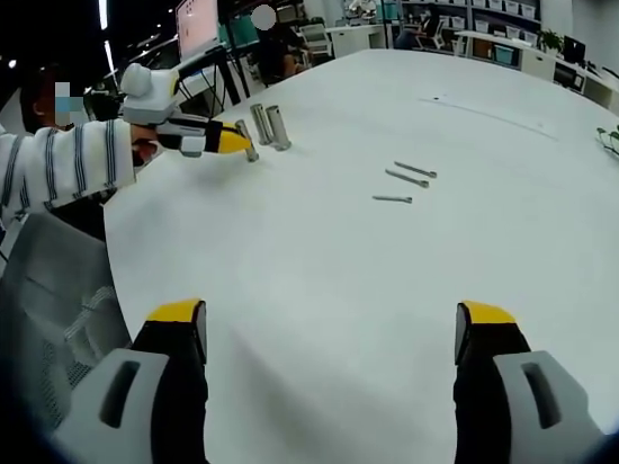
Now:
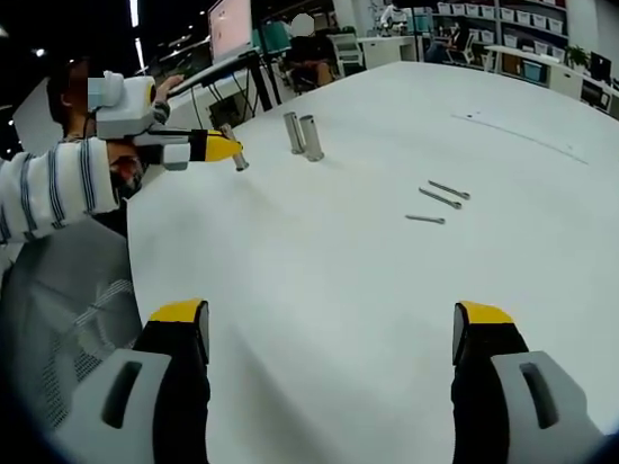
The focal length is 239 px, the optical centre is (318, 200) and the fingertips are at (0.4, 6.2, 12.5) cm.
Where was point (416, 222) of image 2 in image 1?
[383, 202]
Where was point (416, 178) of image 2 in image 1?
[383, 160]
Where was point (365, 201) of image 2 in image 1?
[332, 185]
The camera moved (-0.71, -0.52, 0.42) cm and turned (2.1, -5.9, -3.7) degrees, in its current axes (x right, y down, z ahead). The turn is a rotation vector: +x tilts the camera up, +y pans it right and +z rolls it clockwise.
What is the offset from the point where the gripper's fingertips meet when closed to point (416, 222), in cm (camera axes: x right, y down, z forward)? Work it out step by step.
Same point in image 1: (383, 202)
Lens distortion: small
Without the rotation = (383, 202) rotated by (-2.1, 5.9, 3.7) degrees = (410, 216)
Parallax in x = 410 - 416 = -6 px, too small to triangulate
Estimated depth ≈ 21.8 cm
Right of the camera ≈ 9.4 cm
Down from the camera ≈ 2.1 cm
From the fingertips = (right, down, depth) - fingertips = (9.4, 2.1, 21.8) - (0.4, 6.2, 12.5) = (9.0, -4.1, 9.3) cm
If I closed now, would that point be between the fingertips? no
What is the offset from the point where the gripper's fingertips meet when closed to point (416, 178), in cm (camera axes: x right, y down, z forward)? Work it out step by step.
Same point in image 1: (383, 160)
Lens distortion: small
Without the rotation = (383, 160) rotated by (-2.1, 5.9, 3.7) degrees = (412, 173)
Parallax in y = 173 - 178 = -5 px, too small to triangulate
Estimated depth ≈ 26.7 cm
Right of the camera ≈ 11.7 cm
Down from the camera ≈ -2.6 cm
From the fingertips = (right, down, depth) - fingertips = (11.7, -2.6, 26.7) - (0.4, 6.2, 12.5) = (11.3, -8.8, 14.2) cm
If I closed now, would that point be between the fingertips? no
